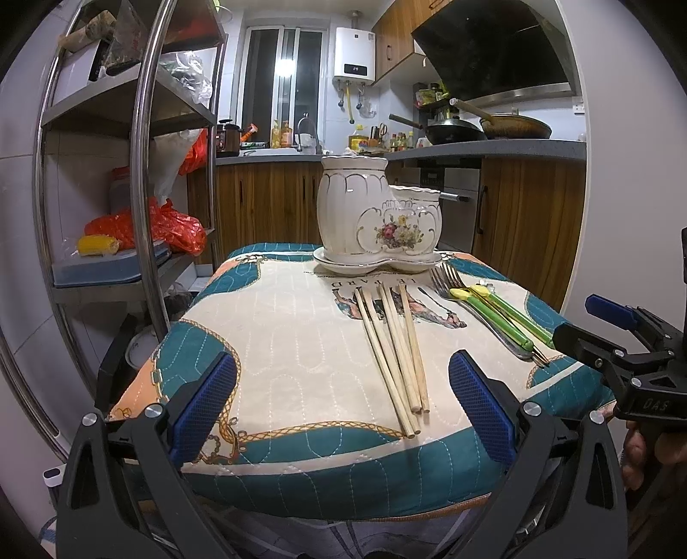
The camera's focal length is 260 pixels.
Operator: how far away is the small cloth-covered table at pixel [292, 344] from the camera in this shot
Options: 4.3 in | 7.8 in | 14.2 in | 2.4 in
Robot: 7.8 in
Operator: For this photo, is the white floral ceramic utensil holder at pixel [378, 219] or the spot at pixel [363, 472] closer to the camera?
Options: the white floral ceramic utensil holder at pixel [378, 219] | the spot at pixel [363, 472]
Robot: the spot at pixel [363, 472]
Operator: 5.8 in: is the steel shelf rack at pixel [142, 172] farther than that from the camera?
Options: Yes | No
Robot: Yes
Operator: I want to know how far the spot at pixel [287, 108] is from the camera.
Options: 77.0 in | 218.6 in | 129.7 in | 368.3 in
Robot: 77.0 in
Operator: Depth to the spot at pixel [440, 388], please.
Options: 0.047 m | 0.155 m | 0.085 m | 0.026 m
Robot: 0.155 m
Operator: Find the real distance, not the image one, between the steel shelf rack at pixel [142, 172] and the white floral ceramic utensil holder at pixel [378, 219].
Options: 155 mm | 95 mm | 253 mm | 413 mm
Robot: 413 mm
